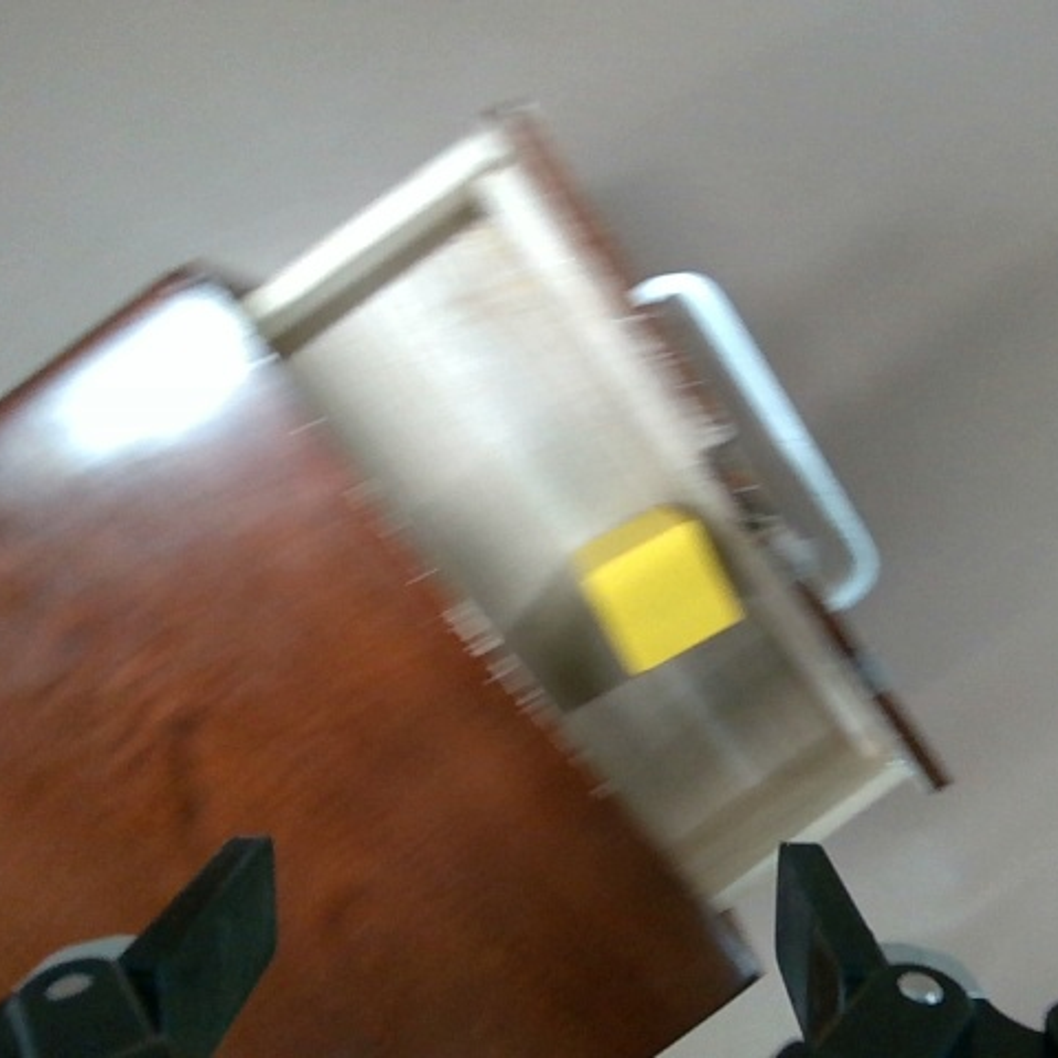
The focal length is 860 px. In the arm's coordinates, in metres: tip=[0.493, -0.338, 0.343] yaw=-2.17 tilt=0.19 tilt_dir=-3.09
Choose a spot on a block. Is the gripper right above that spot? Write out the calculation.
Block: pixel (653, 591)
Where the gripper would land: (495, 507)
Gap right in the picture: about 0.068 m
Gap up in the picture: about -0.016 m
Picture right, in the arm's axes = (cos(yaw), sin(yaw)) = (cos(-2.17), sin(-2.17)) = (-0.564, -0.826)
Picture up, in the arm's axes = (-sin(yaw), cos(yaw)) = (0.826, -0.564)
Move = gap right * picture right + gap up * picture up = 0.068 * (-0.564, -0.826) + (-0.016) * (0.826, -0.564) = (-0.052, -0.047) m
Goal = tip + move = (0.493, -0.338) + (-0.052, -0.047) = (0.441, -0.385) m
Length of the move = sqrt((-0.052)^2 + (-0.047)^2) = 0.070 m
Lined up (within 0.02 m)? 0.070 >= 0.02, so no
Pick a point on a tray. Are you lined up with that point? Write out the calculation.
Tray: pixel (466, 400)
Where the gripper would land: (495, 507)
Gap right in the picture: about -0.014 m
Gap up in the picture: about 0.061 m
Picture right, in the arm's axes = (cos(yaw), sin(yaw)) = (cos(-2.17), sin(-2.17)) = (-0.564, -0.826)
Picture up, in the arm's axes = (-sin(yaw), cos(yaw)) = (0.826, -0.564)
Move = gap right * picture right + gap up * picture up = -0.014 * (-0.564, -0.826) + 0.061 * (0.826, -0.564) = (0.058, -0.023) m
Goal = tip + move = (0.493, -0.338) + (0.058, -0.023) = (0.551, -0.361) m
Length of the move = sqrt(0.058^2 + (-0.023)^2) = 0.062 m
Lined up (within 0.02 m)? 0.062 >= 0.02, so no
